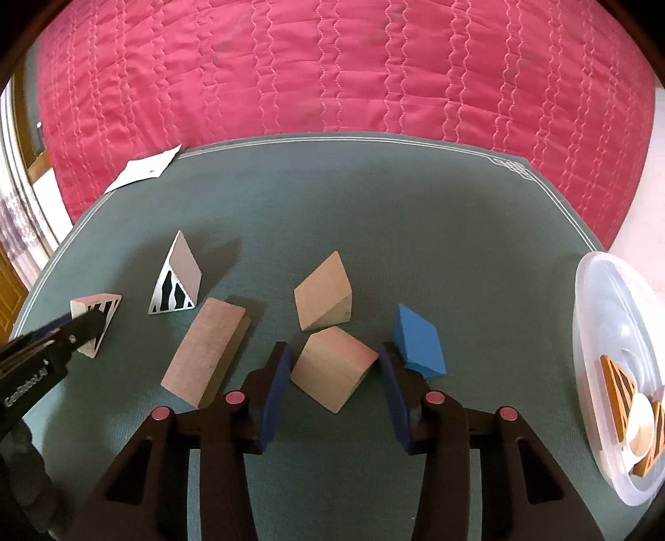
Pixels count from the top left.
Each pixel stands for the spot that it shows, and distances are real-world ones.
spatial distance the spot at (208, 400) to the spot at (442, 100): 464 mm.
estimated depth of the spot at (174, 112): 320 mm.
range to the spot at (475, 181): 262 mm.
foreground pick, the spot at (254, 78) vs the spot at (181, 382): The spot at (181, 382).
depth to the spot at (240, 132): 363 mm.
the spot at (442, 100) or the spot at (208, 400) farther away: The spot at (442, 100).
